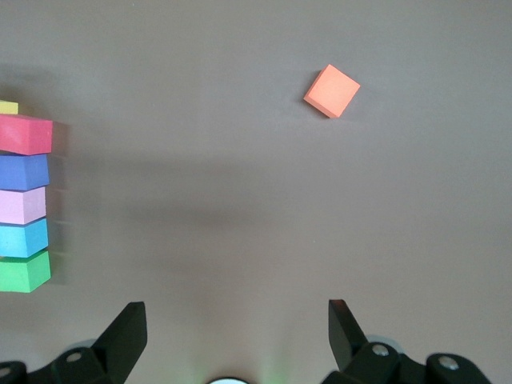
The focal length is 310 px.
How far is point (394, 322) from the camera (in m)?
0.649
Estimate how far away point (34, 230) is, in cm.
58.1
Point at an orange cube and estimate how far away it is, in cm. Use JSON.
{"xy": [331, 90], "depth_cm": 49.5}
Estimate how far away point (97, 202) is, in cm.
60.6
